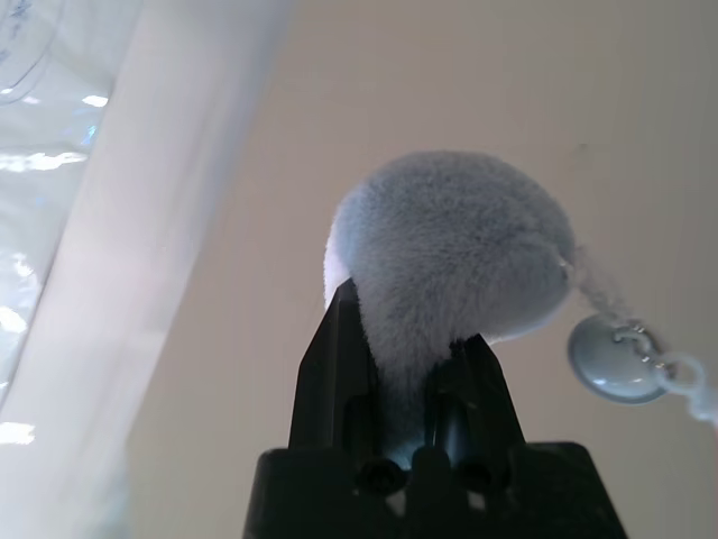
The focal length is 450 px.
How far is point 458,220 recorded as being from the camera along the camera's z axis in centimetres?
11.1

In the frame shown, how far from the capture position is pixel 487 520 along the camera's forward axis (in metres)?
0.05

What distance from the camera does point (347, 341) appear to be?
93 millimetres

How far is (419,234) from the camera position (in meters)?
0.11

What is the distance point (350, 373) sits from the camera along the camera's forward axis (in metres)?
0.09

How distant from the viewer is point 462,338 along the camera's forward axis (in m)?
0.10

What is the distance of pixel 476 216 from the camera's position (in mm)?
112

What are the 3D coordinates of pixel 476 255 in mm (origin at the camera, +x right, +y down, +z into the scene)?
(29, -4, 109)

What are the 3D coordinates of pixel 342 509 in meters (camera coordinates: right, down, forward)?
(-0.002, 0.030, 0.056)

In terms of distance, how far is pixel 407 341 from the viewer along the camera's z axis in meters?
0.10

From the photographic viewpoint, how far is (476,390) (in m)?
0.08

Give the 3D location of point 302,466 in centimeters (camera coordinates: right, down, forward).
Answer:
(-0.8, 2.7, 6.2)
